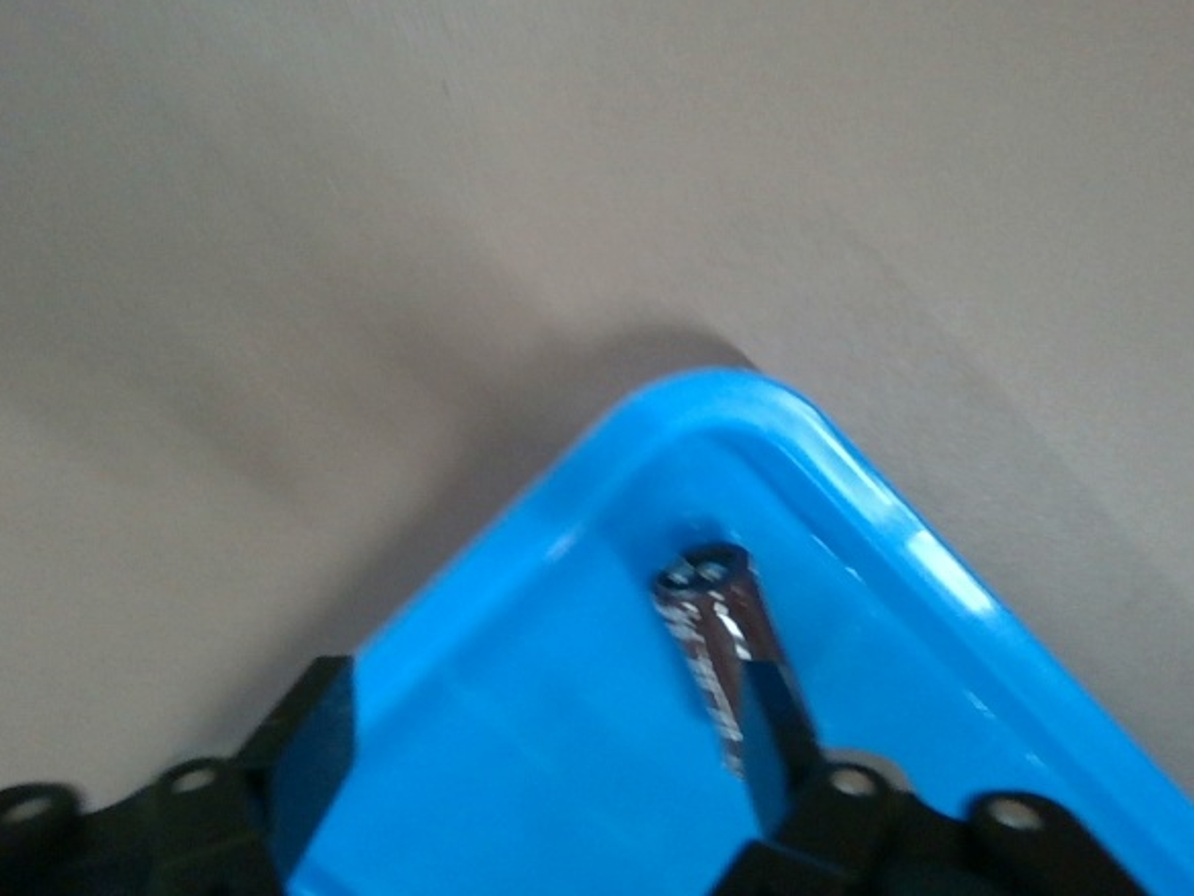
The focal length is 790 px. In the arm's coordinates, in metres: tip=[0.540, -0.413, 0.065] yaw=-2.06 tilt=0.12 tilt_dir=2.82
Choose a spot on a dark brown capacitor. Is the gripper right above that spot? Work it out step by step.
Dark brown capacitor: at (709, 605)
Spot straight below the gripper: (555, 582)
Gap right in the picture ~ 0.042 m
Gap up in the picture ~ 0.003 m
Picture right, in the arm's axes = (cos(yaw), sin(yaw)) = (cos(-2.06), sin(-2.06)) = (-0.470, -0.883)
Picture up, in the arm's axes = (-sin(yaw), cos(yaw)) = (0.883, -0.470)
Move = gap right * picture right + gap up * picture up = 0.042 * (-0.470, -0.883) + 0.003 * (0.883, -0.470) = (-0.017, -0.038) m
New position = tip + move = (0.540, -0.413) + (-0.017, -0.038) = (0.523, -0.451) m
Distance to move = sqrt((-0.017)**2 + (-0.038)**2) = 0.042 m
Lined up (within 0.02 m)? 0.042 >= 0.02, so no
